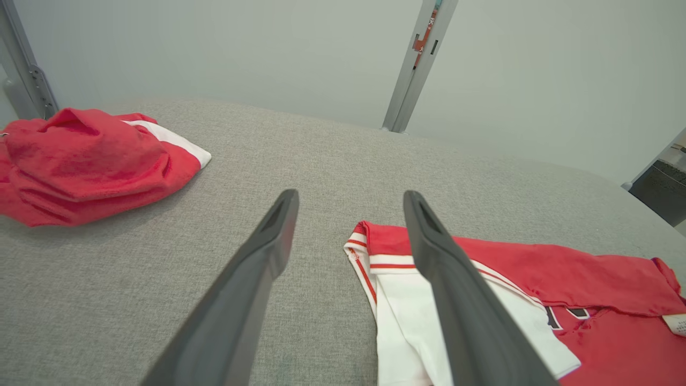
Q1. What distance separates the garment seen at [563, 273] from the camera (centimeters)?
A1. ~27.2 centimeters

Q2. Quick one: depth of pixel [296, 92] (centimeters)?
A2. ~72.5 centimeters

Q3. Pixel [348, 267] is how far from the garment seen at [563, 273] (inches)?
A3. ~9.3 inches

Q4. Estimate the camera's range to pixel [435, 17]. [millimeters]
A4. ~622 millimeters

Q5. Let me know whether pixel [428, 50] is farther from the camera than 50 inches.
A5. No

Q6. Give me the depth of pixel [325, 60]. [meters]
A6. ~0.674 meters

